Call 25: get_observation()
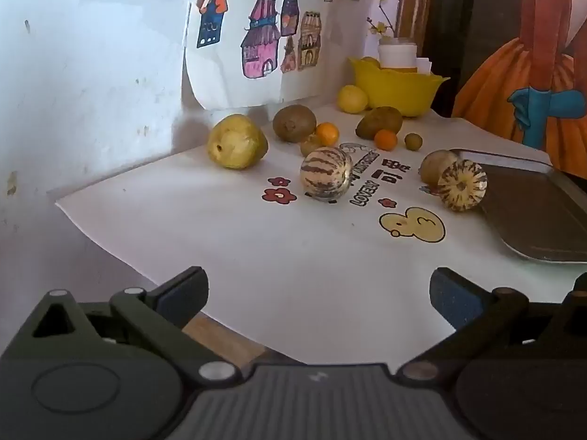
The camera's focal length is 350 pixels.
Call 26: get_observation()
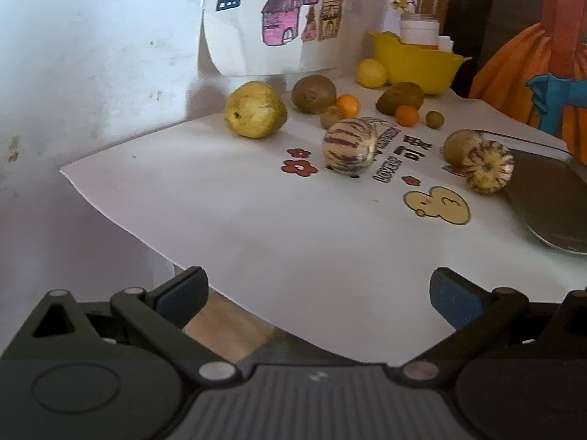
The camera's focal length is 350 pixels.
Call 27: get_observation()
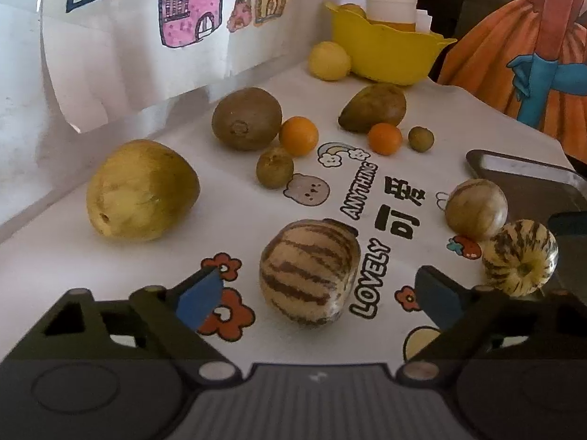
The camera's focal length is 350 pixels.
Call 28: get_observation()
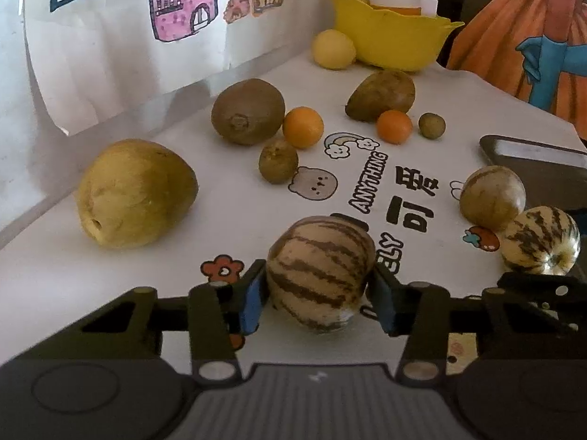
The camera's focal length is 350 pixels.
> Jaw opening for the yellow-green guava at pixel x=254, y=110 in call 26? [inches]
Approximately 2.2 in.
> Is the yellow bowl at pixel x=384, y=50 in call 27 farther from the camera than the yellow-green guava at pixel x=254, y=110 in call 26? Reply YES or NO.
YES.
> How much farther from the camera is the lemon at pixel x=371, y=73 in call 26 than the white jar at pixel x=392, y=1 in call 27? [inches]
6.3 in.
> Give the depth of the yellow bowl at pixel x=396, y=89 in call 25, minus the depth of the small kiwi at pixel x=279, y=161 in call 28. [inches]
16.8 in.
